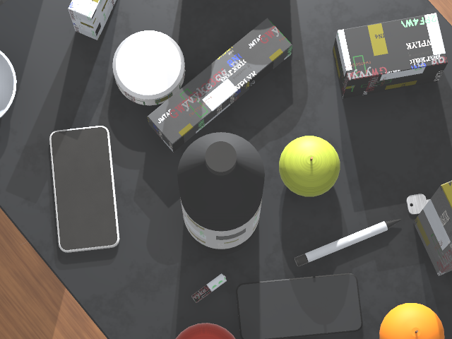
Of the key at (417, 203) and the bottle at (221, 191), the more distant from the viewpoint is the key.
The estimated depth of the spot at pixel (188, 337) from the camera is 1.48 m.
The estimated depth of the box at (219, 85) from the camera is 1.58 m.
In camera coordinates, the spot at pixel (167, 35) has a depth of 1.60 m.
The depth at the spot at pixel (97, 145) is 1.59 m.
The spot at pixel (363, 210) appears at a camera distance of 1.58 m.
From the viewpoint of this photo, the spot at pixel (125, 85) is 1.58 m away.
